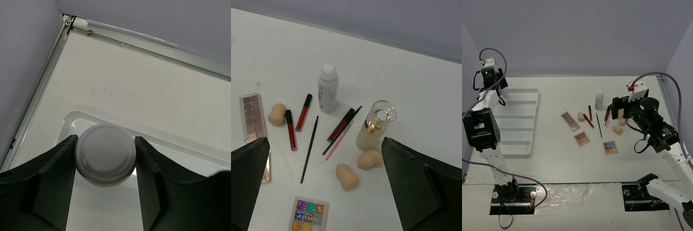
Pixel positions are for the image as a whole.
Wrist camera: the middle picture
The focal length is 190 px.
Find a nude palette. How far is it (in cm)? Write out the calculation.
Location: (252, 116)
Edges: (241, 119), (262, 115)
Apparent size = √((262 - 241)² + (119 - 115)²) = 21 px
Actual size ≈ 5.4 cm
Distance = focal length × actual size / apparent size = 190 × 5.4 / 21 = 48.9 cm
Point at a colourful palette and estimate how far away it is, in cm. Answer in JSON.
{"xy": [309, 215], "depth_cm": 37.9}
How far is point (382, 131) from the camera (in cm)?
33.6
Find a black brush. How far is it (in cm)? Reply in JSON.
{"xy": [309, 149], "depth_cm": 44.0}
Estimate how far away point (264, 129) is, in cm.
45.9
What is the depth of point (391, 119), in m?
0.30
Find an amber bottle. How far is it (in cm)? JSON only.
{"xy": [376, 126], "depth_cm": 32.1}
